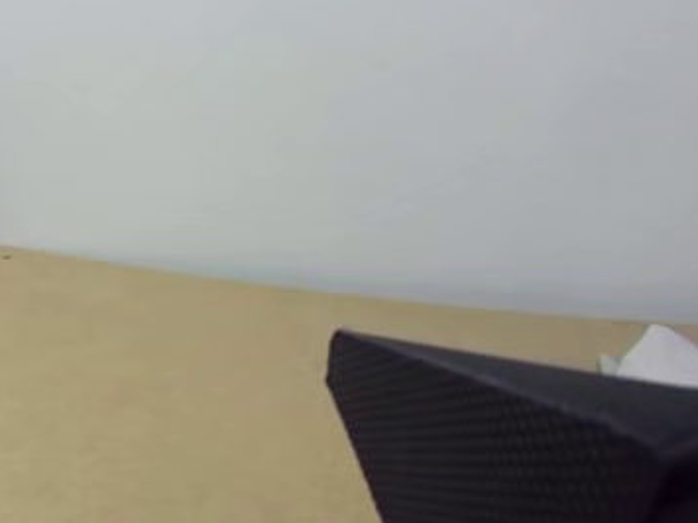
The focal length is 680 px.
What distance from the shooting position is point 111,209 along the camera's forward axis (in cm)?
54.6

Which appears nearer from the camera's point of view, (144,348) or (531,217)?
(144,348)

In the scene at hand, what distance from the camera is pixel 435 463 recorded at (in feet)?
0.285

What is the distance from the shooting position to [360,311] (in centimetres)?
55.1

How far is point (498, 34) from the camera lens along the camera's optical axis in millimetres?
552

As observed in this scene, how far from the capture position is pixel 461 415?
82mm

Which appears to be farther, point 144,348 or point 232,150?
point 232,150

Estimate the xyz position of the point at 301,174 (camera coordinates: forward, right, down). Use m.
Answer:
(0.562, -0.039, -0.072)

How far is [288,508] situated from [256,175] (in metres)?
0.316

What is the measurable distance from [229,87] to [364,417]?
0.465 m

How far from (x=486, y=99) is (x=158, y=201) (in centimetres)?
29.4

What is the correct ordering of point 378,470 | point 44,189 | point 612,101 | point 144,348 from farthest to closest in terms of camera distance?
point 612,101, point 44,189, point 144,348, point 378,470

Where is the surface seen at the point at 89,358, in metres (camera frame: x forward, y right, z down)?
(0.398, -0.157, 0.063)

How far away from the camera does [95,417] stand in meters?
0.340

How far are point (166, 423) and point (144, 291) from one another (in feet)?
0.590

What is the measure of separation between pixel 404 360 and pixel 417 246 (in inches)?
19.94

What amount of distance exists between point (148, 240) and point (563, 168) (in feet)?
1.233

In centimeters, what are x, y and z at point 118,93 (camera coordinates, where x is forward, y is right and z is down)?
(51.8, -18.4, -13.7)

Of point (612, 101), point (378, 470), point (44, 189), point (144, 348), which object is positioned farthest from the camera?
point (612, 101)

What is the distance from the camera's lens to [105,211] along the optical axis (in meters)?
0.545

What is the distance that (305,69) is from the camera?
53.6cm

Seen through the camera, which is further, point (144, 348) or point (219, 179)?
point (219, 179)

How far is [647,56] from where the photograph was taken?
0.580 m
